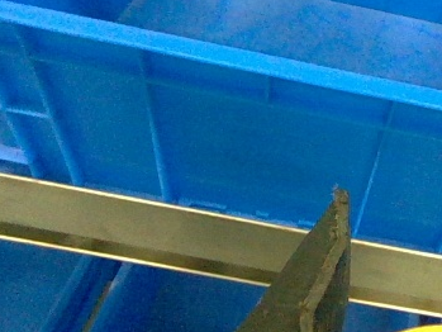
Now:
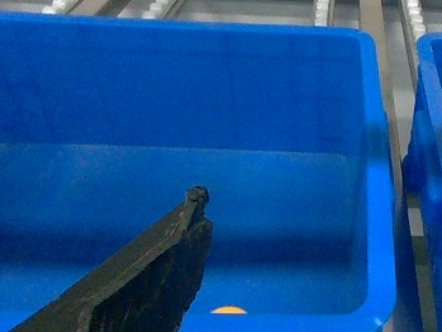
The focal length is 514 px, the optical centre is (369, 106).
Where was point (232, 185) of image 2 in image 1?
[383, 42]
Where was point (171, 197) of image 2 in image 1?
[328, 42]
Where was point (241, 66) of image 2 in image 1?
out of view
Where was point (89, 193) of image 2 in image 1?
[252, 26]
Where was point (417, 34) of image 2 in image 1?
out of view
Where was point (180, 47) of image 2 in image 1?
out of view
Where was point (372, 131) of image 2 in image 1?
out of view
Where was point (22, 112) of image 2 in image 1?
out of view
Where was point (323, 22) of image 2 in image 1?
out of view
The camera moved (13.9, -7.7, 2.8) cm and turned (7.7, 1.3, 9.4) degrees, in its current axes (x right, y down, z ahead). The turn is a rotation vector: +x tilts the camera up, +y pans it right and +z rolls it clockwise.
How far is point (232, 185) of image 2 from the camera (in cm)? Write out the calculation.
In image 1: (383, 42)
Lens distortion: small
Corrected for the turn = (383, 42) rotated by (-7.7, -1.3, -9.4) degrees = (366, 111)
Parallax in x = 366 - 232 = 134 px
Pixels from centre = 366 - 369 = -3 px
Depth = (focal length * move right - pixels from centre * move ahead) / parallax = (514 * 13.9 - (-3) * 2.8) / 134 = (7144.6 - (-8.4)) / 134 = 7153 / 134 = 53.4 cm
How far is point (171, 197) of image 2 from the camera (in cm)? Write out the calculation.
In image 1: (328, 42)
Lens distortion: small
Corrected for the turn = (328, 42) rotated by (-7.7, -1.3, -9.4) degrees = (312, 119)
Parallax in x = 312 - 171 = 141 px
Pixels from centre = 312 - 369 = -57 px
Depth = (focal length * move right - pixels from centre * move ahead) / parallax = (514 * 13.9 - (-57) * 2.8) / 141 = (7144.6 - (-159.6)) / 141 = 7304.2 / 141 = 51.8 cm
